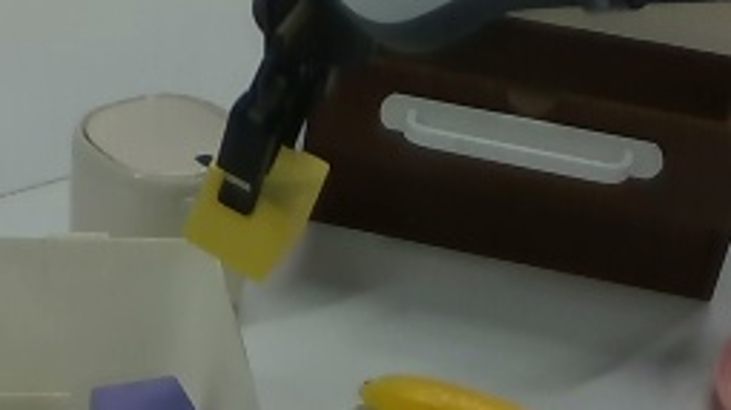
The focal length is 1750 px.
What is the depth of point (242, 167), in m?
0.99
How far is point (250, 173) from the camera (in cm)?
98.8
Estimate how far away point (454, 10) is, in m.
0.75
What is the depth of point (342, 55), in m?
0.95
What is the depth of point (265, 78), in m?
0.96
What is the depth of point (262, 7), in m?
0.95
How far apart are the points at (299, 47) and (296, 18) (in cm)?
1.7
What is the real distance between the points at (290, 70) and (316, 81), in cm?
2.9
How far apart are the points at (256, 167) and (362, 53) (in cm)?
8.7
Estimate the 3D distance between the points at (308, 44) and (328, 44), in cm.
1.1
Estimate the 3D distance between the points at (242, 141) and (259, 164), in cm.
1.7
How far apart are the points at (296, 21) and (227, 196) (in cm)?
13.5
